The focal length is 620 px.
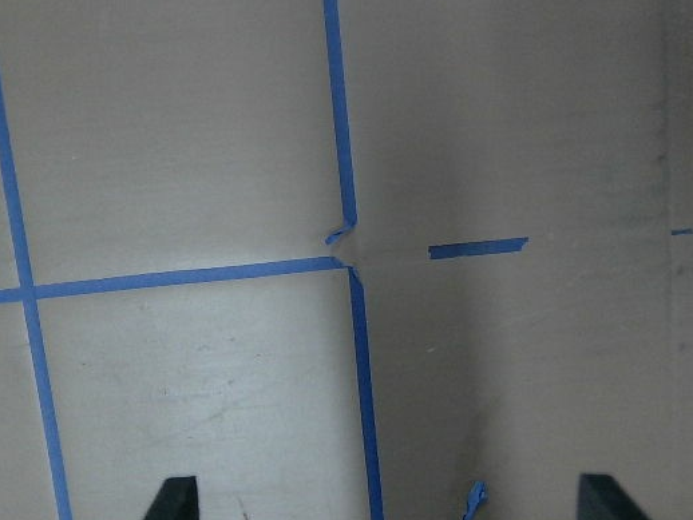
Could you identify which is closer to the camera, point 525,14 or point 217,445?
point 525,14

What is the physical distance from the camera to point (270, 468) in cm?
48.4

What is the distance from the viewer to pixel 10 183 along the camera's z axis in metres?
0.447

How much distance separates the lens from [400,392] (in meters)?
0.478

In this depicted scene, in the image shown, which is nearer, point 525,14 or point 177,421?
point 525,14

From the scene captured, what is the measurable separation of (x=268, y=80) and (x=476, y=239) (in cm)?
19.2

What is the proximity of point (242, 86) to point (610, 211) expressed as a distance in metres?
0.287

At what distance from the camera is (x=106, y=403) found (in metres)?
0.473

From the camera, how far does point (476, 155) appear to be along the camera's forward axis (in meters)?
0.455

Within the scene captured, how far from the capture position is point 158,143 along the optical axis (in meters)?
0.446

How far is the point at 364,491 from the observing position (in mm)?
489

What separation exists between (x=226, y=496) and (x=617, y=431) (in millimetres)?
311

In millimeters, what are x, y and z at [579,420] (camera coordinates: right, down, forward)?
(183, 126, 486)

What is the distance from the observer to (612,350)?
47.9 centimetres

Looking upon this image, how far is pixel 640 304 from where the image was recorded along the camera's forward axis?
474mm

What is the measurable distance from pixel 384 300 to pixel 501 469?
166 millimetres

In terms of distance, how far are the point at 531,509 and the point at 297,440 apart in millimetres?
196

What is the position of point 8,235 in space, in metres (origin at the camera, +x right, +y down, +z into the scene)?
(-0.248, -0.018, 0.452)

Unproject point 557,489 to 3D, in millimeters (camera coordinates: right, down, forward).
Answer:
(168, 183, 494)

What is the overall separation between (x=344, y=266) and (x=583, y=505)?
329 millimetres

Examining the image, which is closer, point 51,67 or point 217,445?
point 51,67
